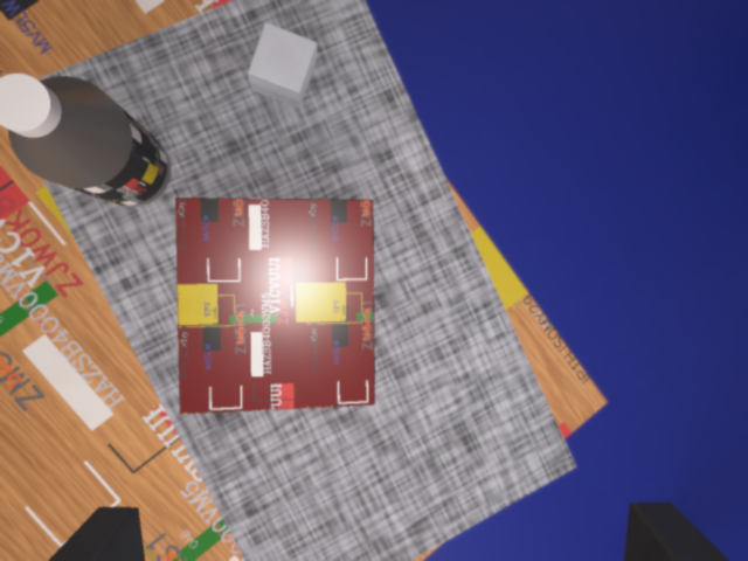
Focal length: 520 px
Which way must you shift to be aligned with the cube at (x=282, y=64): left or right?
left

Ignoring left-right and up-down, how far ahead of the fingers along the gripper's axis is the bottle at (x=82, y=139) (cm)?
22.1 centimetres

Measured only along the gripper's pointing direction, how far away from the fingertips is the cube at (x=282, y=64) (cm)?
35.9 centimetres

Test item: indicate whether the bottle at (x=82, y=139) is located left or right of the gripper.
left

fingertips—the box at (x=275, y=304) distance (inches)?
11.9 inches

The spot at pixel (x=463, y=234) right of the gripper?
yes

